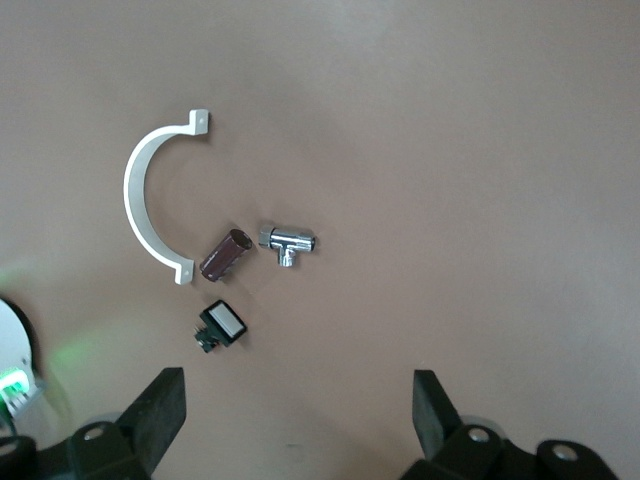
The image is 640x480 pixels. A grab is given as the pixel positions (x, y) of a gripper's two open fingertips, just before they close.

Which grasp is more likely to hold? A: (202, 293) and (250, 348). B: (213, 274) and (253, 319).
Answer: A

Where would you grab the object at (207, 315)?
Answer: [[204, 301], [246, 343]]

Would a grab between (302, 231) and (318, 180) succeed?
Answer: No

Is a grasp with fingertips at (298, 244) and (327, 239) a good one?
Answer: No

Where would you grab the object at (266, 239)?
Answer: [[285, 272], [289, 220]]

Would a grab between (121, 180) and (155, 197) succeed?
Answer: Yes

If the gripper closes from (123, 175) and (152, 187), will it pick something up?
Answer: Yes

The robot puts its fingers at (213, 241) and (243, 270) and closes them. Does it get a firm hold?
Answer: Yes

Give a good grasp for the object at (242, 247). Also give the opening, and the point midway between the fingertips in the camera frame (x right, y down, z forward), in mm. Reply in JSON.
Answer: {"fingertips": [[215, 239], [243, 270]], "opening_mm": 49, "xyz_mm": [-107, 12, 443]}

